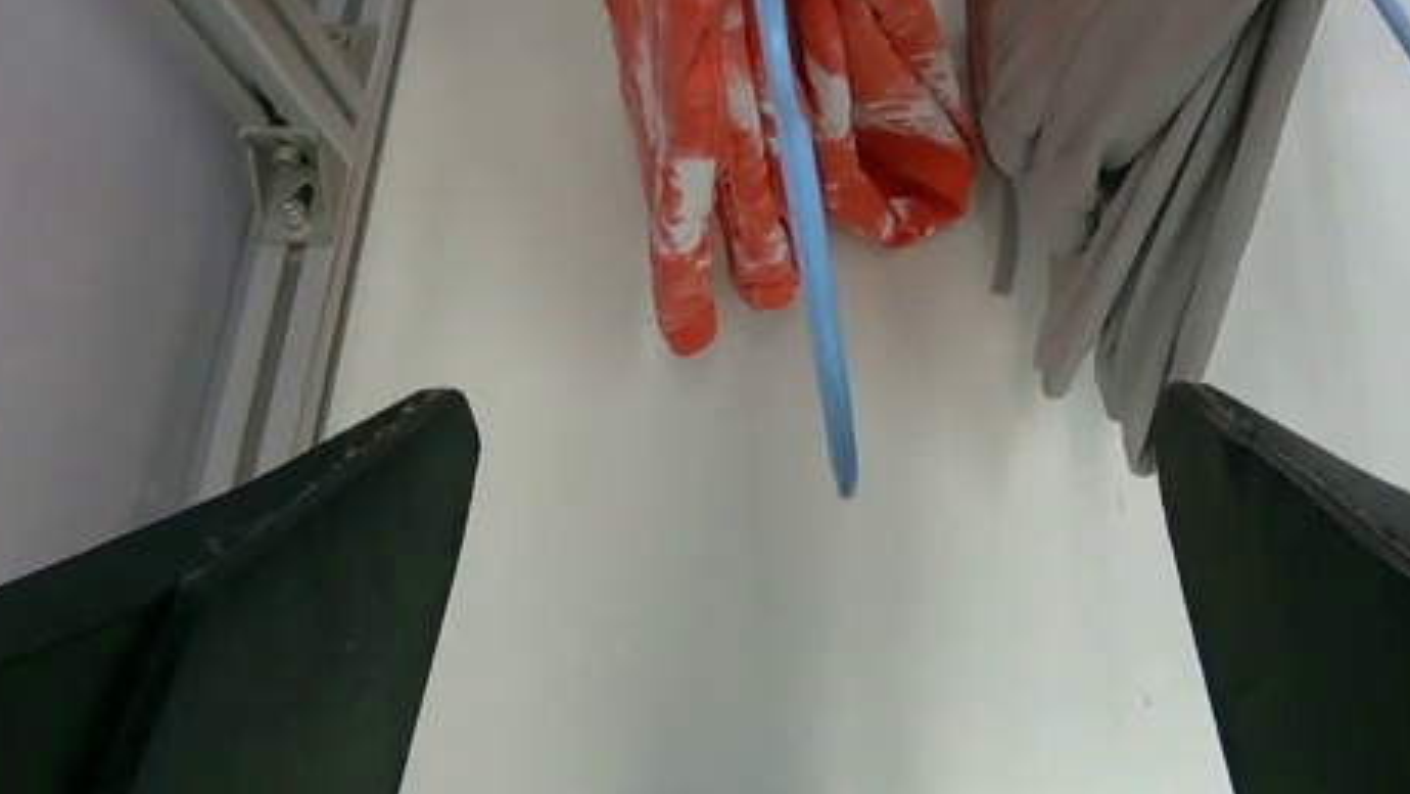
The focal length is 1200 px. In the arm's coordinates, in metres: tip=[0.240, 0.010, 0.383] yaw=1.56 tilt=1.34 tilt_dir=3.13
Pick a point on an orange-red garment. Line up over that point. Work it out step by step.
Orange-red garment: at (881, 84)
Where the gripper would land: (815, 724)
Error right in the picture ≈ 0.023 m
Error up in the picture ≈ 0.196 m
Picture right, in the arm's axes = (cos(yaw), sin(yaw)) = (cos(1.56), sin(1.56)) = (0.011, 1.000)
Picture up, in the arm's axes = (-sin(yaw), cos(yaw)) = (-1.000, 0.011)
Move = error right · picture right + error up · picture up = 0.023 · (0.011, 1.000) + 0.196 · (-1.000, 0.011) = (-0.196, 0.025) m
Goal = tip + move = (0.240, 0.010) + (-0.196, 0.025) = (0.044, 0.035) m
Distance to move = √((-0.196)² + 0.025²) = 0.198 m
Lined up already (within 0.02 m)? 0.198 ≥ 0.02, so no
